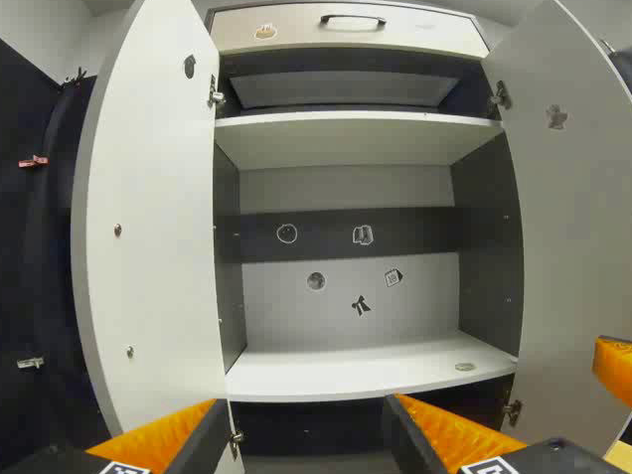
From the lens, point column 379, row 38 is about 45 cm away.
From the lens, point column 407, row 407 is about 12 cm away.
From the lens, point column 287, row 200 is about 71 cm away.
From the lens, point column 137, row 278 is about 21 cm away.
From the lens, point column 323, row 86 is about 62 cm away.
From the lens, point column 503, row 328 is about 48 cm away.
